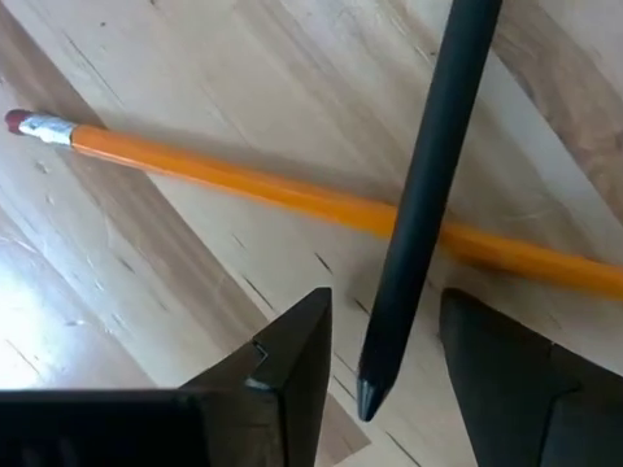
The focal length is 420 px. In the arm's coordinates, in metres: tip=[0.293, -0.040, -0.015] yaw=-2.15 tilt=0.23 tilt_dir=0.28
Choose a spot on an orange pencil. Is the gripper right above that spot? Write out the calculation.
Orange pencil: pixel (354, 206)
Where the gripper would land: (396, 310)
Gap right in the image ≈ -0.011 m
Gap up in the image ≈ 0.028 m
Image right, in the arm's axes = (cos(yaw), sin(yaw)) = (cos(-2.15), sin(-2.15)) = (-0.547, -0.837)
Image up, in the arm's axes = (-sin(yaw), cos(yaw)) = (0.837, -0.547)
Move = gap right × image right + gap up × image up = -0.011 × (-0.547, -0.837) + 0.028 × (0.837, -0.547) = (0.029, -0.006) m
New position = tip + move = (0.293, -0.040) + (0.029, -0.006) = (0.322, -0.046) m
Distance to move = √(0.029² + (-0.006)²) = 0.030 m
Lined up (within 0.02 m)? 0.030 ≥ 0.02, so no
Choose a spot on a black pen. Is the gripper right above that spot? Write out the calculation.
Black pen: pixel (422, 206)
Where the gripper would land: (396, 310)
Gap right in the image ≈ 0.006 m
Gap up in the image ≈ 0.029 m
Image right, in the arm's axes = (cos(yaw), sin(yaw)) = (cos(-2.15), sin(-2.15)) = (-0.547, -0.837)
Image up, in the arm's axes = (-sin(yaw), cos(yaw)) = (0.837, -0.547)
Move = gap right × image right + gap up × image up = 0.006 × (-0.547, -0.837) + 0.029 × (0.837, -0.547) = (0.021, -0.021) m
New position = tip + move = (0.293, -0.040) + (0.021, -0.021) = (0.314, -0.061) m
Distance to move = √(0.021² + (-0.021)²) = 0.030 m
Lined up (within 0.02 m)? 0.030 ≥ 0.02, so no
